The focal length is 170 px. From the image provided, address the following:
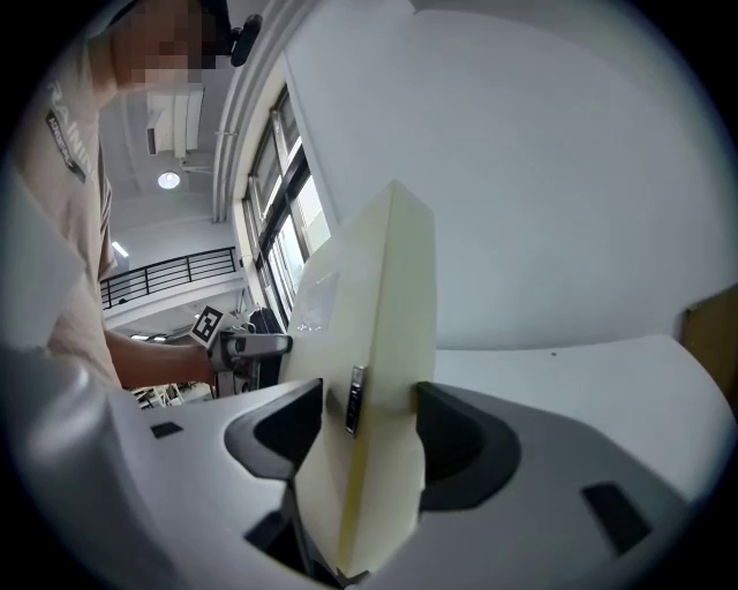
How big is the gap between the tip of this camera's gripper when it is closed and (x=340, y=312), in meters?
0.045

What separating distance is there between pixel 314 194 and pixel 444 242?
1.643 m

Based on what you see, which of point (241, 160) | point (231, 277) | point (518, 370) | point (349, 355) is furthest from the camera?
point (231, 277)

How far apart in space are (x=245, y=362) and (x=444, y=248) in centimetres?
67.6

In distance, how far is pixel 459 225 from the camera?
556mm

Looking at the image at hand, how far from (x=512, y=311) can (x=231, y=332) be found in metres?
0.747

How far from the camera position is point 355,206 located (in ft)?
2.828

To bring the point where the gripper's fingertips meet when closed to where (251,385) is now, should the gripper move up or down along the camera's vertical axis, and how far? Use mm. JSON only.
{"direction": "down", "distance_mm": 91}

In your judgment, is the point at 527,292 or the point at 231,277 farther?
the point at 231,277

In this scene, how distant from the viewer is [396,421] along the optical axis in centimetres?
8.5

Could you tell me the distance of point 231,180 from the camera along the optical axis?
10.337 ft

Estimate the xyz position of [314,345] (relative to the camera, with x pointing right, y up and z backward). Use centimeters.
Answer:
(-4.5, -4.0, -13.2)

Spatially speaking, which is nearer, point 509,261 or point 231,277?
point 509,261

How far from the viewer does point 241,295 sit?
5.123m

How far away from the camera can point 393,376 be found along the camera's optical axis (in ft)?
0.300

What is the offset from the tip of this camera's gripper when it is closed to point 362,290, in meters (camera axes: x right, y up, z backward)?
(0.002, 0.056, -0.002)

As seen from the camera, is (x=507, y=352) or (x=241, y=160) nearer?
(x=507, y=352)

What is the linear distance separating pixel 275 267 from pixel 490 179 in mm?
3155

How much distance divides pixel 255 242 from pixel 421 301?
14.605ft

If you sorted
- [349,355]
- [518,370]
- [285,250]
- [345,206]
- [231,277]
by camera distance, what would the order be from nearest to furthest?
[349,355] < [518,370] < [345,206] < [285,250] < [231,277]

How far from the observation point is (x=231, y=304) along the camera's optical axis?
17.189 feet

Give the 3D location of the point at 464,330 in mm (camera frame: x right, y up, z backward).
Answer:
(372, -139, -636)

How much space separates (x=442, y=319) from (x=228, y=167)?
201.06 inches

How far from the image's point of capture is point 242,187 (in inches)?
131.92

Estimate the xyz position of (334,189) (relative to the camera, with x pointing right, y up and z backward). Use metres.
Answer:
(-0.211, 0.631, -0.933)

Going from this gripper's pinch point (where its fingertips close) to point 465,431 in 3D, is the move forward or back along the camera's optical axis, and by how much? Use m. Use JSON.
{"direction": "back", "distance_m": 0.056}

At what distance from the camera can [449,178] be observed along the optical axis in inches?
20.71
